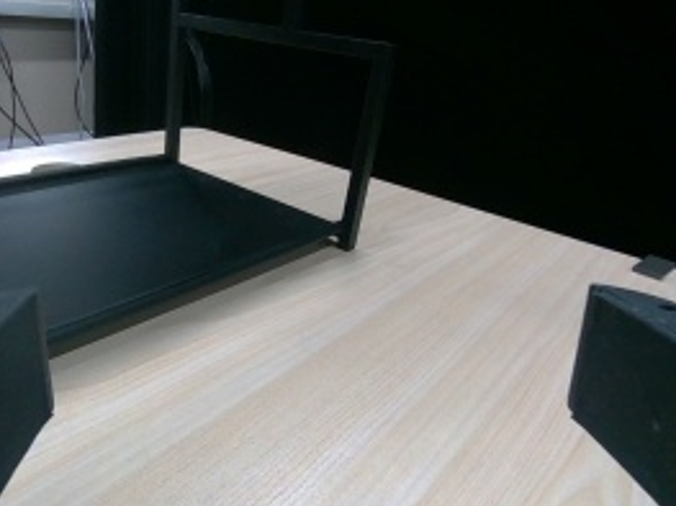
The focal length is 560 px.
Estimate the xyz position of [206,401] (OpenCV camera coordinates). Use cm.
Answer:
(-5.8, 6.6, 24.1)

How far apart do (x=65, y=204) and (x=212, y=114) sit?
113.7 centimetres

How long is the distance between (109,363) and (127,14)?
1391mm

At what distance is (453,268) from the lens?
0.426 m

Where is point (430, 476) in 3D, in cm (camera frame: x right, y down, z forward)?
(3.6, 8.9, 22.5)

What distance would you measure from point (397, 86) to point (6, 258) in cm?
101.6

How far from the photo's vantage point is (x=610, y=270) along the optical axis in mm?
472

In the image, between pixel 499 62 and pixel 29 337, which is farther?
pixel 499 62

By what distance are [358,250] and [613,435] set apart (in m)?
0.338

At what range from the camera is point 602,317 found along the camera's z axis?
96mm

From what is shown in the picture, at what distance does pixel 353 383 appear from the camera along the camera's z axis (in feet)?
0.897

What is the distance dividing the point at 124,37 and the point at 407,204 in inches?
46.67

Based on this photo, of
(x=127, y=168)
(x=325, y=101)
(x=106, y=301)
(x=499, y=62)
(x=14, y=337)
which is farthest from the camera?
(x=325, y=101)

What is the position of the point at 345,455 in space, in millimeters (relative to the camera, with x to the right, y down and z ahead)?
(3, 83, 227)

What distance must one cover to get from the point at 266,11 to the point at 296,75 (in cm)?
16.9

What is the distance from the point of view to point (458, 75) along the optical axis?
3.732 feet

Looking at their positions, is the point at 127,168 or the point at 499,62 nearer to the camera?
the point at 127,168

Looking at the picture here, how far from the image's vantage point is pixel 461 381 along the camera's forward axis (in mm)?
292

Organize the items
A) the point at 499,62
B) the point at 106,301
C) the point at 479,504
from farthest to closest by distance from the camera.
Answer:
1. the point at 499,62
2. the point at 106,301
3. the point at 479,504

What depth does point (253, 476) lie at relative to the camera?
0.208 m

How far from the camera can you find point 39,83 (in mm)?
1612

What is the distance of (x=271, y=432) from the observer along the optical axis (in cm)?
23.1

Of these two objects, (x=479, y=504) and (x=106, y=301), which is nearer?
(x=479, y=504)
